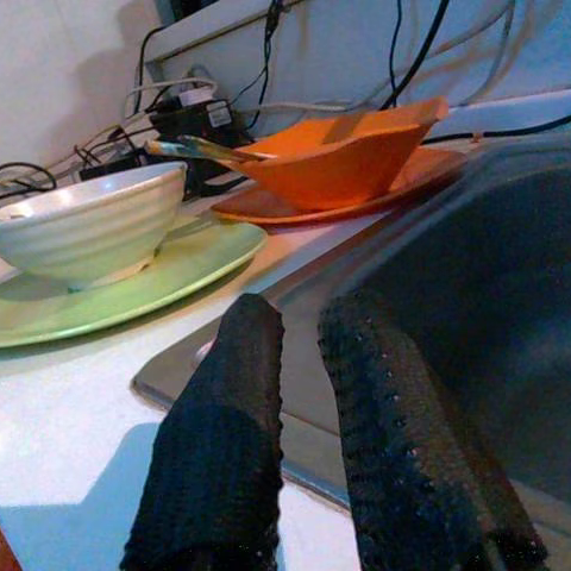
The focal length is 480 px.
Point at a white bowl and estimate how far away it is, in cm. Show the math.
Position in the image: (88, 234)
Edges: (2, 258), (177, 210)
Span in the image = √((177 - 2)² + (258 - 210)²) = 181 px
Real span ≈ 12.1 cm
Depth = focal length · real span / span in the image = 480 · 12.1 / 181 = 32.1 cm
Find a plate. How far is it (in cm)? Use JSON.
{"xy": [27, 309], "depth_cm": 32.9}
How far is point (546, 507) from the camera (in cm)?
10.7
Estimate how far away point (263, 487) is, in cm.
6.0
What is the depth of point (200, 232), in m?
0.408
